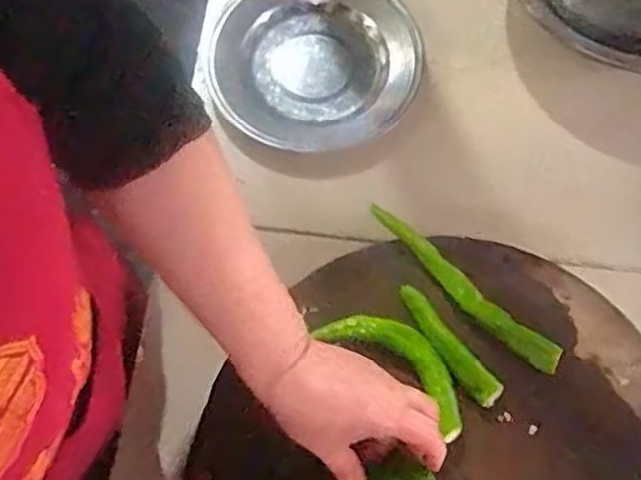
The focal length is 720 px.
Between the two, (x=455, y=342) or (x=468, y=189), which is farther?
(x=468, y=189)

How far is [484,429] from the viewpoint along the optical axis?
0.561 meters

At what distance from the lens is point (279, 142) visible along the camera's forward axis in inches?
26.14

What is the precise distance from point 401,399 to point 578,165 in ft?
1.061

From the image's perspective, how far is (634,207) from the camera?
0.662 m

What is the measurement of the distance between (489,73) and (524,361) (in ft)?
0.989

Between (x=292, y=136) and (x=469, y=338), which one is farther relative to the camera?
(x=292, y=136)

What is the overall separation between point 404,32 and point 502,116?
0.126 m

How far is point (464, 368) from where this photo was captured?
562mm

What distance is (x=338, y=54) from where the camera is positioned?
0.707 meters

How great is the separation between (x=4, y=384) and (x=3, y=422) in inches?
0.91

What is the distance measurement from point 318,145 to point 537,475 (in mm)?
335

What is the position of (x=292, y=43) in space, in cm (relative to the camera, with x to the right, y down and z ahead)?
(-2.8, -19.6, 71.5)

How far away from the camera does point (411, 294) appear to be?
1.889 feet

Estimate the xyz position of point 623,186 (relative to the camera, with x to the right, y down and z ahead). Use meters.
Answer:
(0.280, -0.049, 0.666)

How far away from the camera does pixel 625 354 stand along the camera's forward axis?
0.569 meters

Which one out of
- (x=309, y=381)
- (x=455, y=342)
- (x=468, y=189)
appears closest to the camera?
(x=309, y=381)

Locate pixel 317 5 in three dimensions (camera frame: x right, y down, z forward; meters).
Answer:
(-0.003, -0.233, 0.714)

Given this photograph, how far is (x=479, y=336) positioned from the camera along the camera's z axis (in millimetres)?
580

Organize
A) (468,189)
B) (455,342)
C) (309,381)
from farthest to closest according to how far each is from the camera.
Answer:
(468,189) > (455,342) > (309,381)

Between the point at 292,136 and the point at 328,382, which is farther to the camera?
the point at 292,136

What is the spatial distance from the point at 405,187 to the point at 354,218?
5.7cm

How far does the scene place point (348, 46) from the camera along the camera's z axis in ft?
2.319
